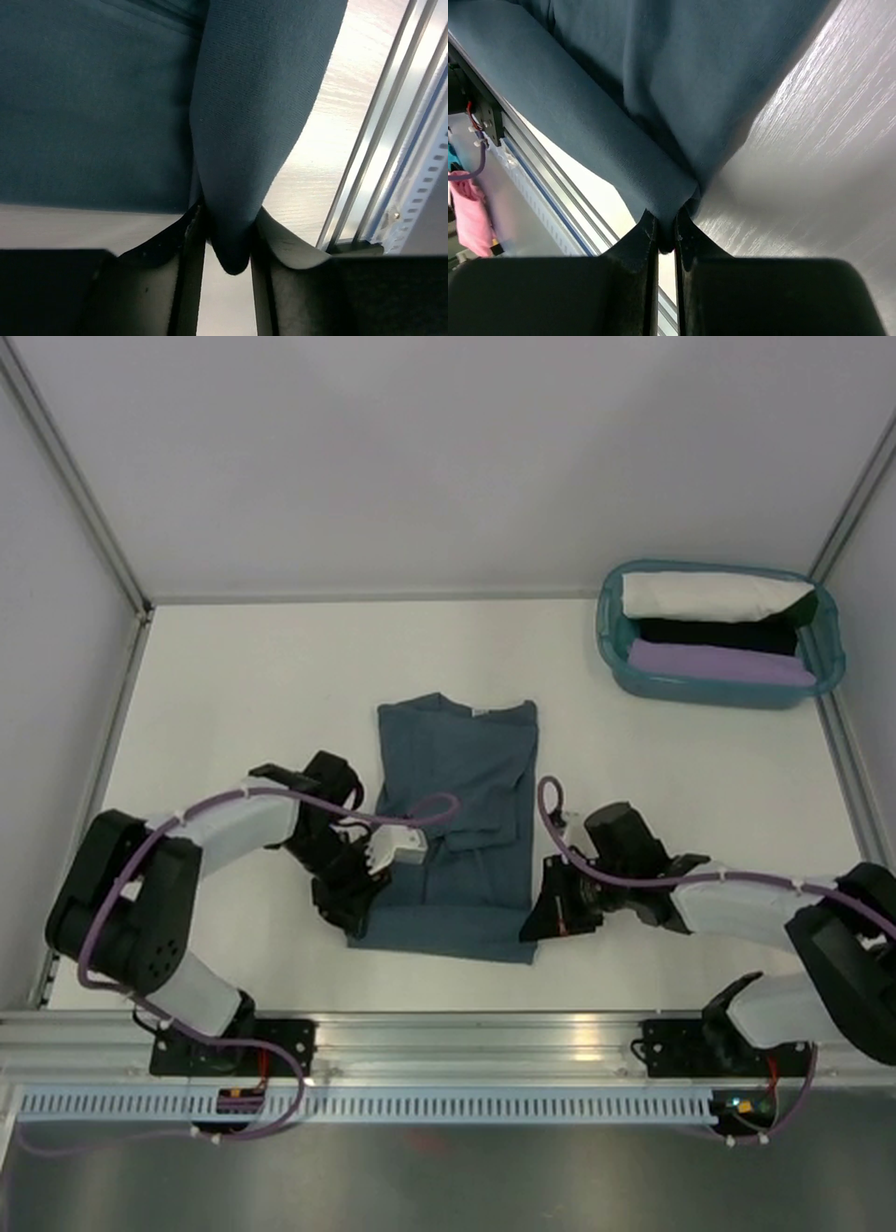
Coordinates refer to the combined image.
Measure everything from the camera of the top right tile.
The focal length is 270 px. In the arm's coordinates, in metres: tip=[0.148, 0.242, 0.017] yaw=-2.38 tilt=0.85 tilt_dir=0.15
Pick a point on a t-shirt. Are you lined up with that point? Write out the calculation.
T-shirt: at (658, 91)
Where the gripper would land if it went straight down: (682, 198)
Offset right in the picture ≈ -0.013 m
Offset up in the picture ≈ 0.059 m
Picture right, in the arm's axes = (cos(yaw), sin(yaw)) = (cos(-2.38), sin(-2.38)) = (-0.724, -0.690)
Picture up, in the arm's axes = (-sin(yaw), cos(yaw)) = (0.690, -0.724)
Move = offset right × picture right + offset up × picture up = -0.013 × (-0.724, -0.690) + 0.059 × (0.690, -0.724) = (0.050, -0.034) m
New position = tip + move = (0.148, 0.242) + (0.050, -0.034) = (0.198, 0.208) m
Length of the move = √(0.050² + (-0.034)²) = 0.060 m
Lined up (within 0.02 m)? 0.060 ≥ 0.02, so no
